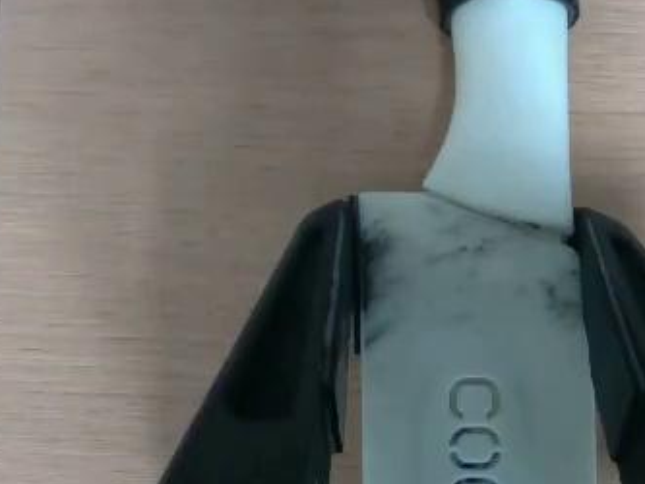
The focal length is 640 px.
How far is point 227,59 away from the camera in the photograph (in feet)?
0.492

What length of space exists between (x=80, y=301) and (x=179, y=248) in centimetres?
2.3

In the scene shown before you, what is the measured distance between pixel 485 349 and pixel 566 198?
0.036 metres

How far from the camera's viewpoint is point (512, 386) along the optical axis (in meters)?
0.116

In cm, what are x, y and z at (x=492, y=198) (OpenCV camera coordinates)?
(3.5, -0.9, 12.7)

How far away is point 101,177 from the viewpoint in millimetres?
147

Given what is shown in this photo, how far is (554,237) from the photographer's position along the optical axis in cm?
12.4

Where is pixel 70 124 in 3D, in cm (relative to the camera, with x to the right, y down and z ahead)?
(-5.6, -2.6, 15.1)

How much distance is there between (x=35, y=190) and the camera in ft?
0.487

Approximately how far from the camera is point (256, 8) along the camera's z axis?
152 millimetres

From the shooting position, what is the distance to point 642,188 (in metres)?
0.130

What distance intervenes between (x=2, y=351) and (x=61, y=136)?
48 millimetres

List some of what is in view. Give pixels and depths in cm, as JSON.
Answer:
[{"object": "knife", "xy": [502, 111], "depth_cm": 12.7}]

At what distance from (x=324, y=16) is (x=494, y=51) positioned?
4.4 cm

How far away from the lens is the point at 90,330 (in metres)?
0.140
